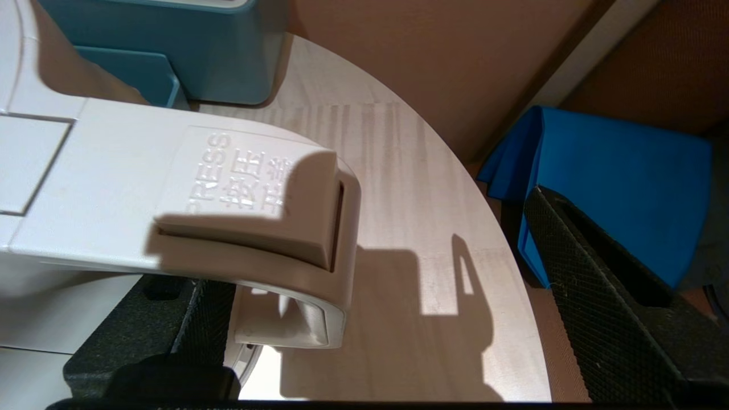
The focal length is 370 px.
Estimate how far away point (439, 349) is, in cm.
22.3
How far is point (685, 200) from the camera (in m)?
0.506
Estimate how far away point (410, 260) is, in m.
0.243
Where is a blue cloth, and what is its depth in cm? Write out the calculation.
Location: (629, 168)
Opposite edges: (514, 127), (703, 220)
Size in the image = sqrt((703 - 514)^2 + (220 - 127)^2) = 211 px
Physical size ≈ 29.6 cm
Depth = focal length * physical size / size in the image = 370 * 29.6 / 211 = 51.9 cm
